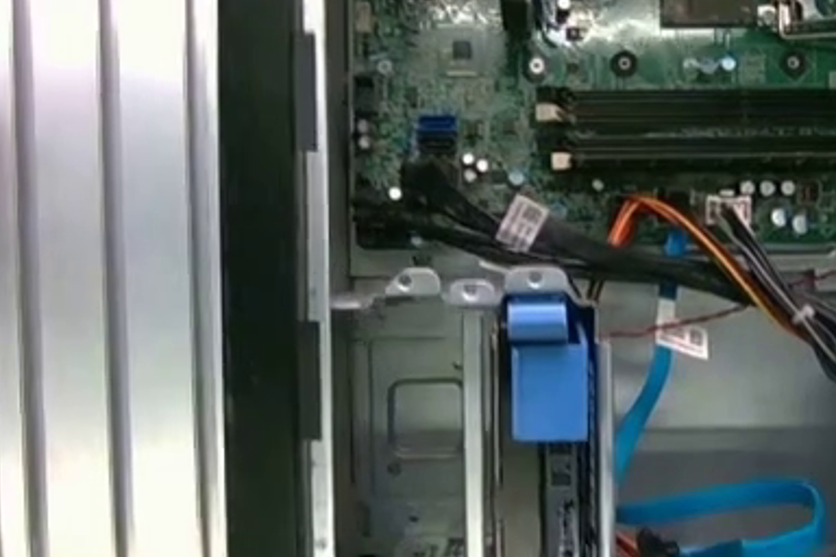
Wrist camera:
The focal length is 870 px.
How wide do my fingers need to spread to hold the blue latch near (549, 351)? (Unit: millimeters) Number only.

22

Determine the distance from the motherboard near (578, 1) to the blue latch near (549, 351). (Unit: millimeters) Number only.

201

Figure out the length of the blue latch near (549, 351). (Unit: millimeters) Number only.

40

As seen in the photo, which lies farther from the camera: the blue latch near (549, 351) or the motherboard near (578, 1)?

motherboard

